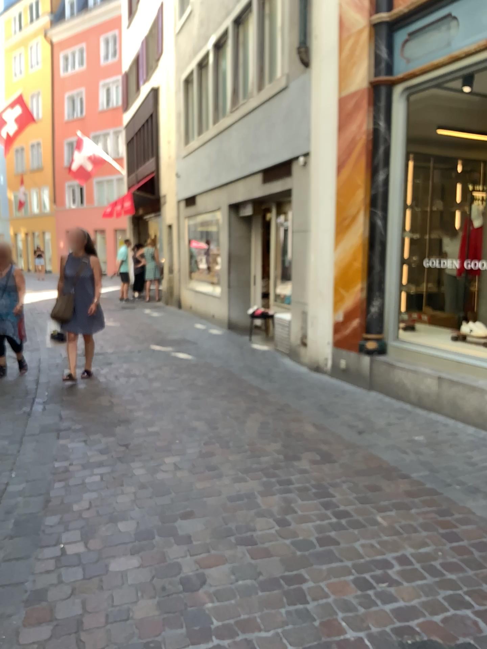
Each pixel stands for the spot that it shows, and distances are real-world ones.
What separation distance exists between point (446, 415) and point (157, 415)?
246 centimetres

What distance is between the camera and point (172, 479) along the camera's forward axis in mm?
3305

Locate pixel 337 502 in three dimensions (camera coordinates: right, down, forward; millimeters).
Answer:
(514, 994, 3018)

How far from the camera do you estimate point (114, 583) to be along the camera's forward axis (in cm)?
228

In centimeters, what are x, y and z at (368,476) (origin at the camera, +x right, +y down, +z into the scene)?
(77, 96, 339)

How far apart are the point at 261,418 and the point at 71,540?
218 centimetres

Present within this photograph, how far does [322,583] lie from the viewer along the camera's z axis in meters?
2.27

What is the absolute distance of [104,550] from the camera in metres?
2.53

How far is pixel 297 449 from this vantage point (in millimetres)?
3861

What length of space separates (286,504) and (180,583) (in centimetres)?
87

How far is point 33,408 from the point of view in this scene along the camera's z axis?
16.0ft

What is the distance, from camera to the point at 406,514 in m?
2.90

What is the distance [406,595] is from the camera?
86.5 inches

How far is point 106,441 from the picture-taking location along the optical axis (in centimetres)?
397

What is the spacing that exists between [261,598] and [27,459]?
217 cm

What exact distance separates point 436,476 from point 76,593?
7.33ft

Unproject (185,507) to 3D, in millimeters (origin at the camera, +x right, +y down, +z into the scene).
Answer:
(-320, 996, 2941)
